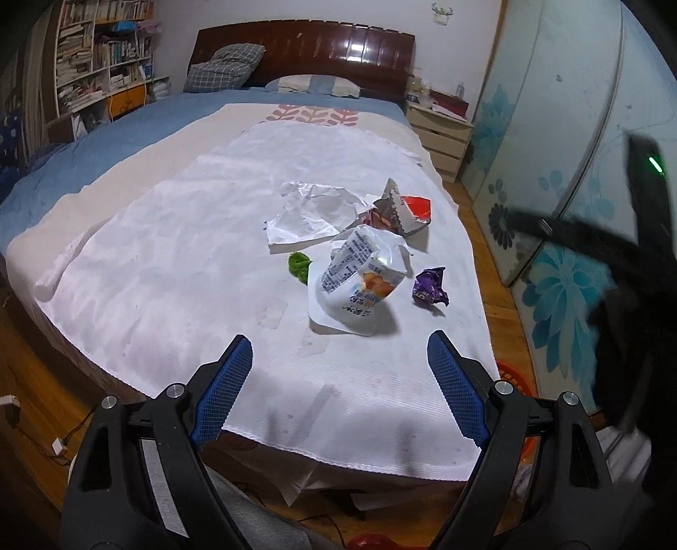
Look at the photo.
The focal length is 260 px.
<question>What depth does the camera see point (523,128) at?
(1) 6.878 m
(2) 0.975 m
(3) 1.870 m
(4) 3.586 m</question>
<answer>(2)</answer>
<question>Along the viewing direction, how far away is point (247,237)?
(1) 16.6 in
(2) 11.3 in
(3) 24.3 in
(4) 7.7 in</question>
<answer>(2)</answer>
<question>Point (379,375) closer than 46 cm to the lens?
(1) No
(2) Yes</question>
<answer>(2)</answer>
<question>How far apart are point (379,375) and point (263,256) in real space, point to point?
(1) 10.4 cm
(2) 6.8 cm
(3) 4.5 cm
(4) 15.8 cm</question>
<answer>(4)</answer>
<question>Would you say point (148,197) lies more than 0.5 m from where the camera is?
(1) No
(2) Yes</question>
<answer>(1)</answer>
